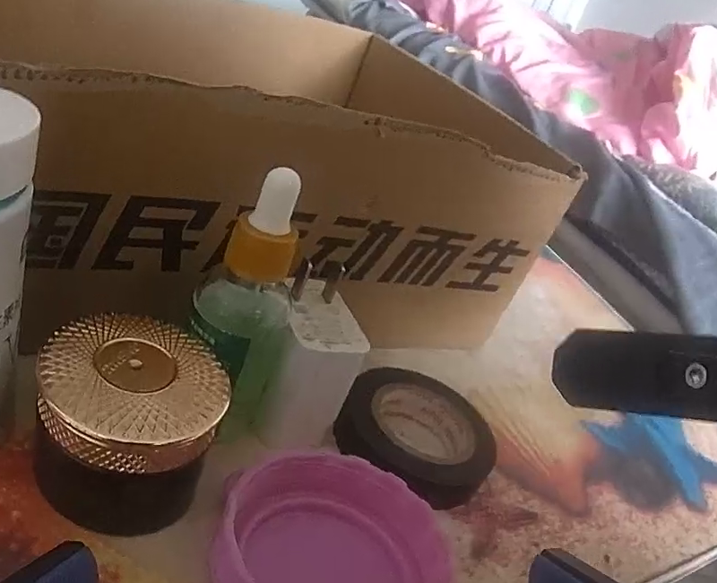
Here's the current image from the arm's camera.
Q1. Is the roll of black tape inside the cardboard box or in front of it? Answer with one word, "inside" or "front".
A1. front

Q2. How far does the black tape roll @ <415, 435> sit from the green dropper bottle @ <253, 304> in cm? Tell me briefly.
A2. Close to 9.2 cm.

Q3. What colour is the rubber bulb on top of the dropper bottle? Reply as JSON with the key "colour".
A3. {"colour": "white"}

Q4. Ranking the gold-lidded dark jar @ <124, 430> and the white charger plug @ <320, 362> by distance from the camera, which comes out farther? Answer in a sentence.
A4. The white charger plug is deeper.

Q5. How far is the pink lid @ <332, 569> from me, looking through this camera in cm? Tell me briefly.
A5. 19.5 cm or so.

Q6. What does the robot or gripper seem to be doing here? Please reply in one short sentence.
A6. It seems to be getting ready to pick up or move small items on a cluttered table.

